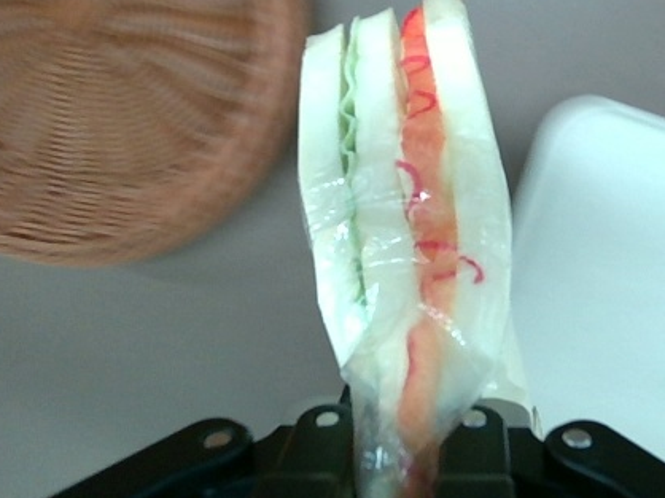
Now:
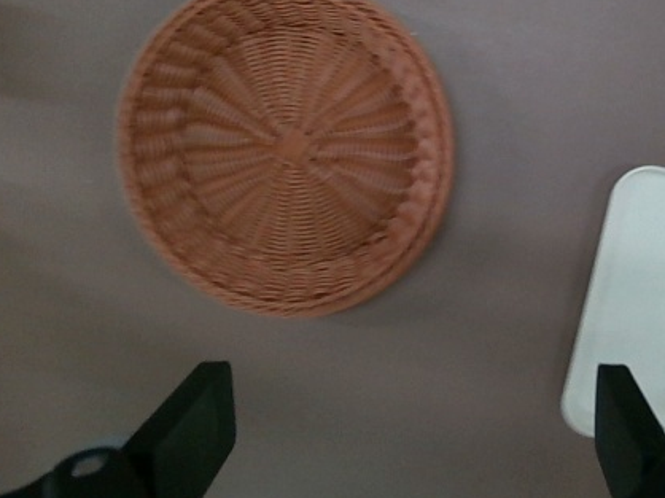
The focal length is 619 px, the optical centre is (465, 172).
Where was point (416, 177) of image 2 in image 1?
[255, 77]
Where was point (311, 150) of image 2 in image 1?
[102, 20]
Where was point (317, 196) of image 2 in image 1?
[111, 91]
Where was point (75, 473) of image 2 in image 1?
on the gripper
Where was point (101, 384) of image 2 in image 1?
out of view
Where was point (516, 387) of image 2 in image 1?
hidden
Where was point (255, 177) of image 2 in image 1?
[19, 52]
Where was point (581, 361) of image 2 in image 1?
hidden
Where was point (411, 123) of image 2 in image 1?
out of view
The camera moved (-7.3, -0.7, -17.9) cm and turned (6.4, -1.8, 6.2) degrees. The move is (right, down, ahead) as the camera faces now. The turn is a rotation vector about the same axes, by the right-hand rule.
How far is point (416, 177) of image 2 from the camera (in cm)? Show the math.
Same point in image 1: (255, 77)
Lens distortion: small
Without the rotation = (255, 77) rotated by (-6.4, 1.8, -6.2) degrees = (273, 169)
Parallax in x = 273 − 416 = -143 px
Pixels from centre = 273 − 465 = -192 px
Depth = (focal length × move right − pixels from centre × move ahead) ÷ parallax = (619 × (-7.3) − (-192) × (-17.9)) ÷ (-143) = (-4518.7 − 3436.8) ÷ (-143) = -7955.5 ÷ (-143) = 55.6 cm
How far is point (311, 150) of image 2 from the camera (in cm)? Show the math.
Same point in image 1: (102, 20)
Lens distortion: small
Without the rotation = (102, 20) rotated by (-6.4, 1.8, -6.2) degrees = (124, 131)
Parallax in x = 124 − 311 = -187 px
Pixels from centre = 124 − 465 = -341 px
Depth = (focal length × move right − pixels from centre × move ahead) ÷ parallax = (619 × (-7.3) − (-341) × (-17.9)) ÷ (-187) = (-4518.7 − 6103.9) ÷ (-187) = -10622.6 ÷ (-187) = 56.8 cm
